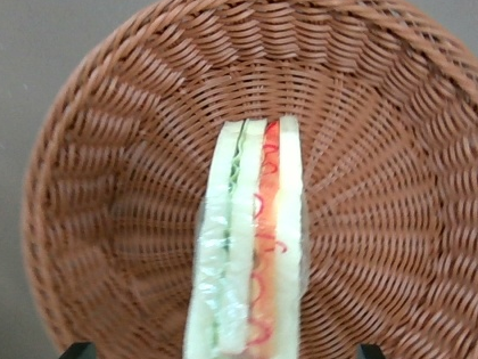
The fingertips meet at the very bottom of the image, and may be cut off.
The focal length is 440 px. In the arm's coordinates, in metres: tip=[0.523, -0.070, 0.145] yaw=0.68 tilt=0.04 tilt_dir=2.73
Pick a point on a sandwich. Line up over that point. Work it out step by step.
Sandwich: at (248, 259)
Spot straight below the gripper: (234, 323)
Offset right in the image ≈ 0.005 m
Offset up in the image ≈ 0.023 m
Image right, in the arm's axes = (cos(yaw), sin(yaw)) = (cos(0.68), sin(0.68)) = (0.778, 0.629)
Image up, in the arm's axes = (-sin(yaw), cos(yaw)) = (-0.629, 0.778)
Move = offset right * image right + offset up * image up = 0.005 * (0.778, 0.629) + 0.023 * (-0.629, 0.778) = (-0.011, 0.021) m
Target = tip + move = (0.523, -0.070) + (-0.011, 0.021) = (0.512, -0.049) m
Length of the move = sqrt((-0.011)^2 + 0.021^2) = 0.024 m
Lined up before moving (within 0.02 m)? 0.024 >= 0.02, so no
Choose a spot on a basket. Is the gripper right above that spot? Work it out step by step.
Basket: at (466, 157)
Spot straight below the gripper: (234, 323)
Offset right in the image ≈ 0.130 m
Offset up in the image ≈ 0.067 m
Image right, in the arm's axes = (cos(yaw), sin(yaw)) = (cos(0.68), sin(0.68)) = (0.778, 0.629)
Image up, in the arm's axes = (-sin(yaw), cos(yaw)) = (-0.629, 0.778)
Move = offset right * image right + offset up * image up = 0.130 * (0.778, 0.629) + 0.067 * (-0.629, 0.778) = (0.059, 0.134) m
Target = tip + move = (0.523, -0.070) + (0.059, 0.134) = (0.582, 0.064) m
Length of the move = sqrt(0.059^2 + 0.134^2) = 0.146 m
Lined up (within 0.02 m)? 0.146 >= 0.02, so no
